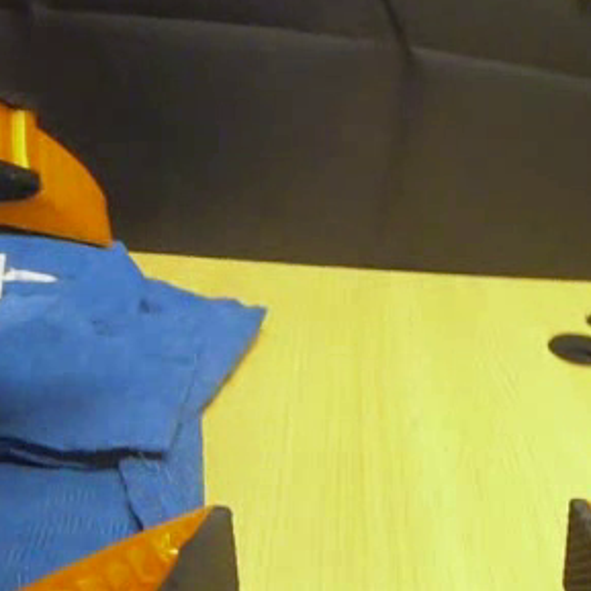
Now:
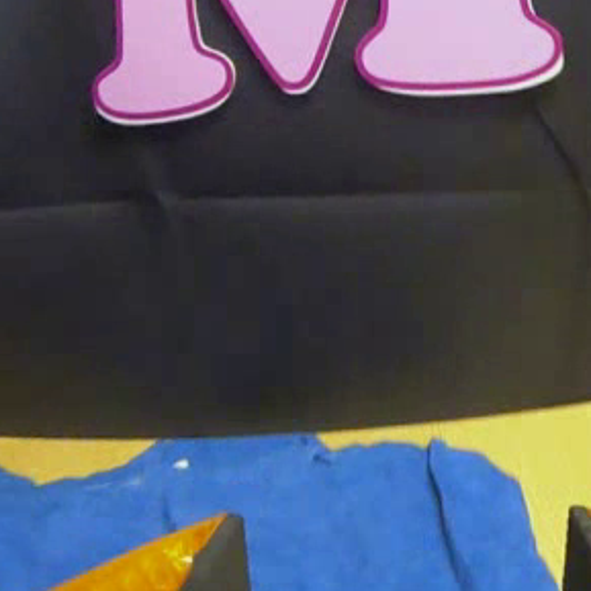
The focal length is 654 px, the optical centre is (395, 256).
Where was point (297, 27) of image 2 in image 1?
out of view
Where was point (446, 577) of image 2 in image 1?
[159, 362]
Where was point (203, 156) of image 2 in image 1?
out of view
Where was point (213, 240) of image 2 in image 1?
[66, 52]
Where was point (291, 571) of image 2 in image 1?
[35, 337]
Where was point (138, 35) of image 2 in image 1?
out of view
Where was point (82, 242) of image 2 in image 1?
out of view
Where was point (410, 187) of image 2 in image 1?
[237, 22]
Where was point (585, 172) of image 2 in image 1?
[405, 31]
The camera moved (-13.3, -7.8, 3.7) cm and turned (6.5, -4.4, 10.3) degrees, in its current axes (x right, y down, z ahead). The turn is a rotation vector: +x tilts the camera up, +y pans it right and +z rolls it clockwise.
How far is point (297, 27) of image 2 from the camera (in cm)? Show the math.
Match in image 1: out of view, so can't triangulate
Estimated depth: about 43.3 cm
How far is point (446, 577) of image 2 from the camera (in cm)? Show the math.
Match in image 1: (159, 362)
Lens distortion: too large to triangulate
Estimated depth: about 35.7 cm
